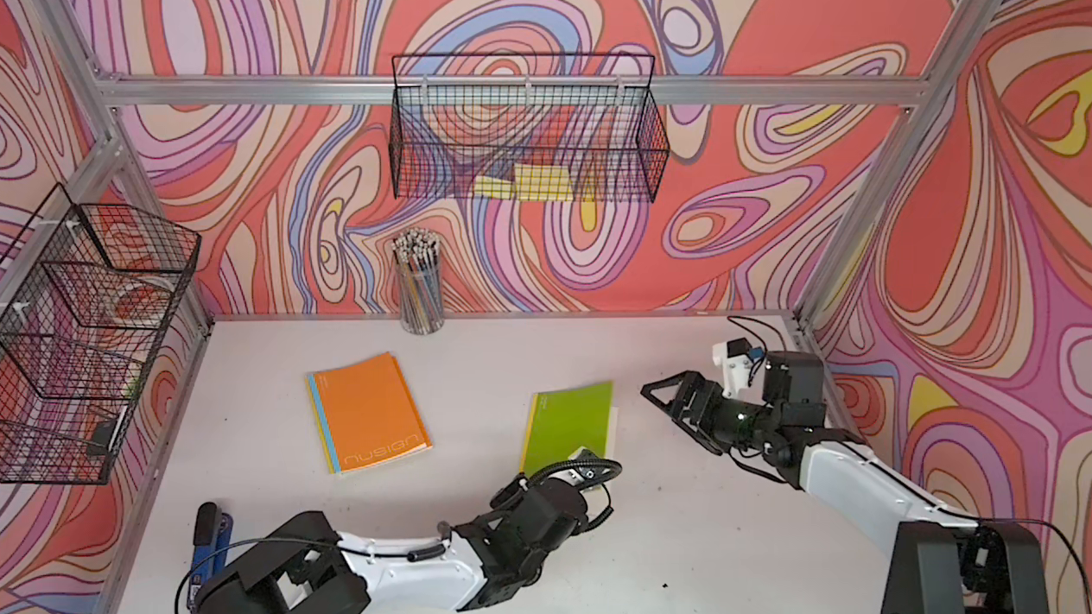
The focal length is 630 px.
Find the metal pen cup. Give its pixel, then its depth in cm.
(421, 269), 109.0 cm
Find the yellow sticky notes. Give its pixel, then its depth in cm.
(545, 185), 84.1 cm
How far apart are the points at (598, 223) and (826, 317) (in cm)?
48.9
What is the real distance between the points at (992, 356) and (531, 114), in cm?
70.7
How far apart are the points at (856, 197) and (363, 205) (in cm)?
83.0
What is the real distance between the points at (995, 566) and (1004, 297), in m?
0.469
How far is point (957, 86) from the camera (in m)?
0.884
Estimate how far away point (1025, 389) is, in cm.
76.9
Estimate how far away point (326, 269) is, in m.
1.178
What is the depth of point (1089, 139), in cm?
69.0
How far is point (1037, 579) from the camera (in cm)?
46.2
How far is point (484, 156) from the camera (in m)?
1.019
